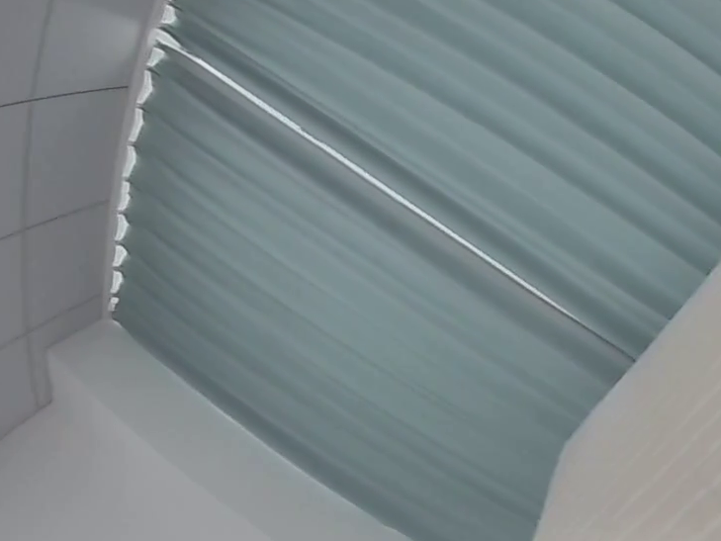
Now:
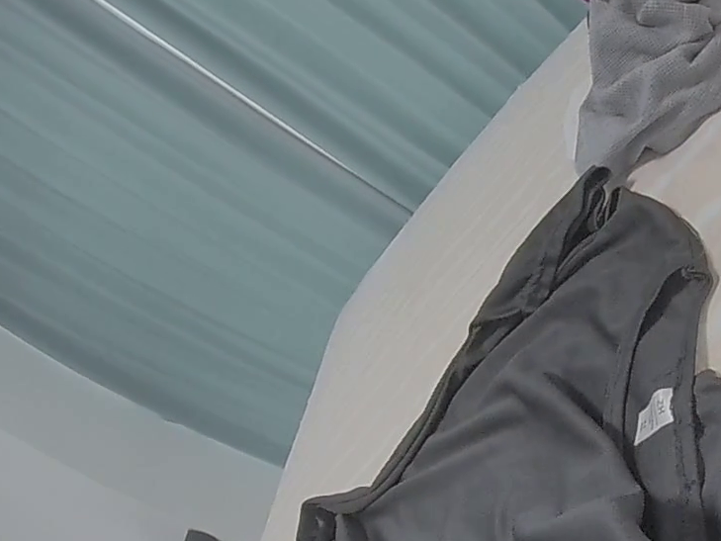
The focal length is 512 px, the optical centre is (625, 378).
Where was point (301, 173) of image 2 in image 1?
[529, 321]
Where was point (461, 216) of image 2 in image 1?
[701, 374]
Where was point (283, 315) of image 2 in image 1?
[504, 442]
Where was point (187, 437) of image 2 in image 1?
out of view
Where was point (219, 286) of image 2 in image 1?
[448, 413]
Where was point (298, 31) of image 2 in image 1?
[527, 199]
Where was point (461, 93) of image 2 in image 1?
[672, 251]
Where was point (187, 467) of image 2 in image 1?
out of view
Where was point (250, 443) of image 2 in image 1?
out of view
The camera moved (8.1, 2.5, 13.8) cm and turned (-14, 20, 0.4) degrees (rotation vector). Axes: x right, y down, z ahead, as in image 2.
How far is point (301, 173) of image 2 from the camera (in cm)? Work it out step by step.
Match in image 1: (529, 321)
Lens distortion: too large to triangulate
Estimated depth ≈ 145.9 cm
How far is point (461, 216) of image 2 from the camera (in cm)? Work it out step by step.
Match in image 1: (701, 374)
Lens distortion: too large to triangulate
Estimated depth ≈ 83.3 cm
